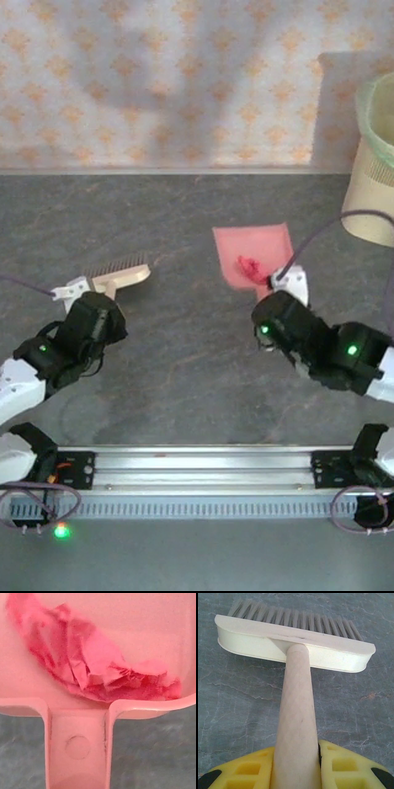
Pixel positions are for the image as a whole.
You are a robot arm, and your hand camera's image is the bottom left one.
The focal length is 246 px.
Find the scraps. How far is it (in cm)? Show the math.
Pixel: (86, 661)
Edge pixels: (66, 687), (101, 632)
Size in the image = sqrt((101 - 66)^2 + (687 - 632)^2) = 65 px
Physical size ≈ 3.5 cm
Depth = focal length * physical size / size in the image = 246 * 3.5 / 65 = 13.2 cm
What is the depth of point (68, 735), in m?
0.092
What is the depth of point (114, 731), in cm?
32.5
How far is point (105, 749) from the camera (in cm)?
9.1
